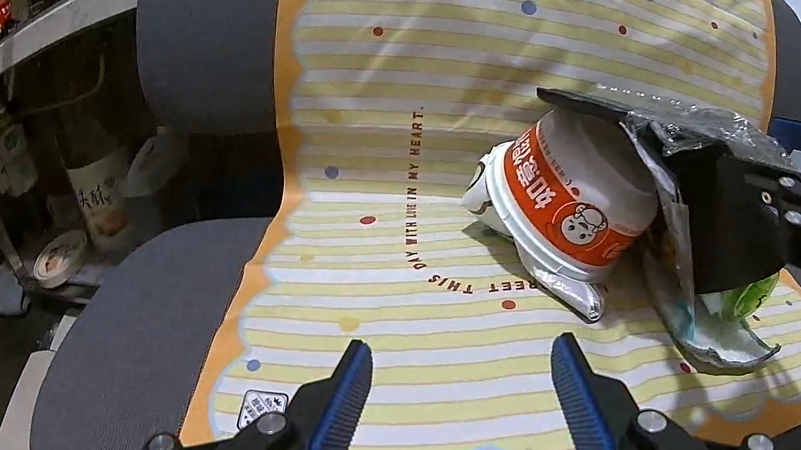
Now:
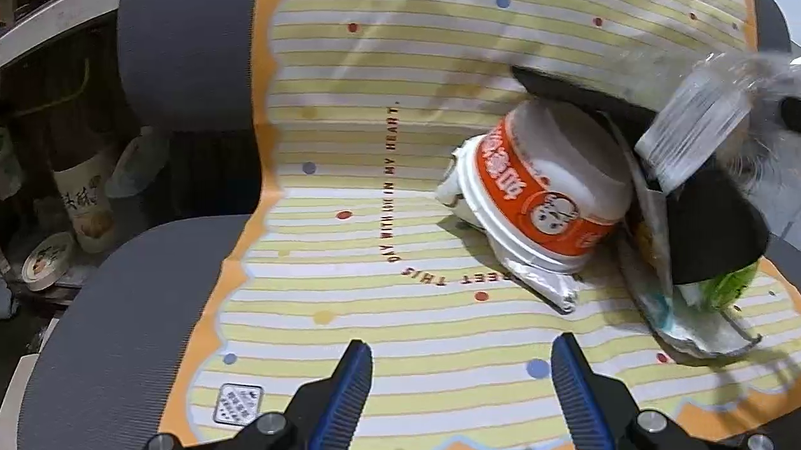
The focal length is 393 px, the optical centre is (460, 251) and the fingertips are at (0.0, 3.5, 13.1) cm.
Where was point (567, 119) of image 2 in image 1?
[595, 129]
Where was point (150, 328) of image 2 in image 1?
[170, 331]
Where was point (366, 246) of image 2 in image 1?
[391, 252]
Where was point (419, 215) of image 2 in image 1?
[445, 221]
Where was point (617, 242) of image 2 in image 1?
[642, 252]
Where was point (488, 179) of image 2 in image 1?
[517, 187]
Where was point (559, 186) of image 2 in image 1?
[588, 197]
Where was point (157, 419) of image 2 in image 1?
[178, 425]
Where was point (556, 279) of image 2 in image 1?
[582, 288]
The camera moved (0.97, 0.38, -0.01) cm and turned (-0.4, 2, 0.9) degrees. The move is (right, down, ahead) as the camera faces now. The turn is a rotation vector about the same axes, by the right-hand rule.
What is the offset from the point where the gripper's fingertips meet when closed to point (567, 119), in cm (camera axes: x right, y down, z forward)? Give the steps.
Same point in image 1: (595, 129)
Lens distortion: too large to triangulate
Estimated depth: about 26.5 cm
Right of the camera: about 7.7 cm
Down from the camera: about -9.6 cm
Offset = (right, down, depth) - fingertips = (7.7, -9.6, 26.5) - (0.0, 3.5, 13.1) = (7.7, -13.1, 13.4) cm
Between the fingers? no
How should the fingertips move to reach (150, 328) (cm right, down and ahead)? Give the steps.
Same point in image 1: (170, 331)
Lens distortion: too large to triangulate
Estimated depth: about 22.1 cm
Right of the camera: about -23.1 cm
Down from the camera: about 5.7 cm
Offset = (right, down, depth) - fingertips = (-23.1, 5.7, 22.1) - (0.0, 3.5, 13.1) = (-23.1, 2.2, 9.0) cm
Between the fingers? no
